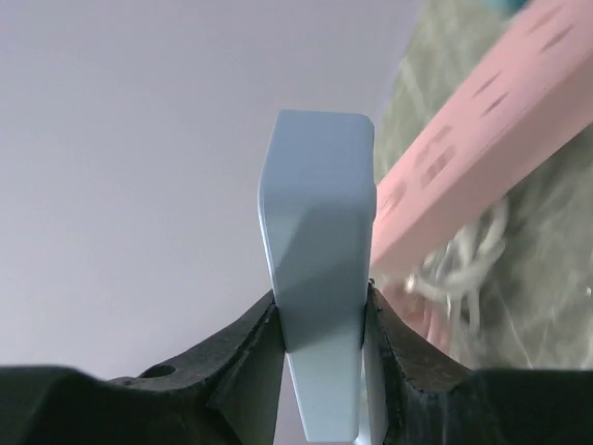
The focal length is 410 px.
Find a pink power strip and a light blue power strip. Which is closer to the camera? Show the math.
Pink power strip: at (571, 56), depth ≈ 13.1 cm
Light blue power strip: at (318, 197), depth ≈ 9.8 cm
Comparison: 9.8 < 13.1
Closer: light blue power strip
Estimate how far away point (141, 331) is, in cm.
61.5
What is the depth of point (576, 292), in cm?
22.4
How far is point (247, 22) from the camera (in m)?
0.239
